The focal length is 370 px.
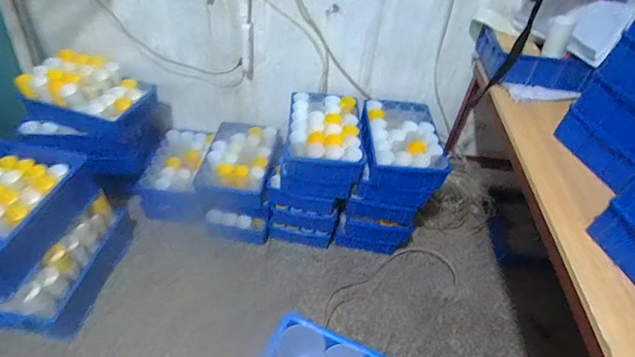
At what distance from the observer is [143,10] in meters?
1.506

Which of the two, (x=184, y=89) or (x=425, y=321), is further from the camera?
(x=184, y=89)

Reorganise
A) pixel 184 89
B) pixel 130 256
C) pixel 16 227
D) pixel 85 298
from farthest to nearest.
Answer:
pixel 184 89
pixel 130 256
pixel 85 298
pixel 16 227

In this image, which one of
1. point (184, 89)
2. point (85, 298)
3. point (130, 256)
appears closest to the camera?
point (85, 298)

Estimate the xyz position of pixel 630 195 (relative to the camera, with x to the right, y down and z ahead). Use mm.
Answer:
(596, 32, 708)

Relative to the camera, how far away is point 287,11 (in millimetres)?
1438

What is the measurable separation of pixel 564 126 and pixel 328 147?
0.694 meters

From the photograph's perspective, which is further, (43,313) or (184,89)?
(184,89)

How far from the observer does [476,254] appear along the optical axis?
1.644 m

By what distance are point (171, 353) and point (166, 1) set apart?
52.26 inches

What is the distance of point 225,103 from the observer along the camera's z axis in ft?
5.698

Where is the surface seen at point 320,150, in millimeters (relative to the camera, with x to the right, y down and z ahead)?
(10, -95, 1277)

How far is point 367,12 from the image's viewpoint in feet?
4.618

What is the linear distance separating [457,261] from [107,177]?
1517 mm

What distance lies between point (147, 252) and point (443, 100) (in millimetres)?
1371

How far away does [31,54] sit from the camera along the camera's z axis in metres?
1.622

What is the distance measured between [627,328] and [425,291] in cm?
84.5

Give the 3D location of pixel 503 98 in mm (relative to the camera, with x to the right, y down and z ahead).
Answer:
(590, -254, 1178)

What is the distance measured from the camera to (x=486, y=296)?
1518mm

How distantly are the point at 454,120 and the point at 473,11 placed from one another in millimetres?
423

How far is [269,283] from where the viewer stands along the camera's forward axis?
1.480m

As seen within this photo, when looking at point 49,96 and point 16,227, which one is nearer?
point 16,227

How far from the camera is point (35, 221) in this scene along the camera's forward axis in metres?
1.157
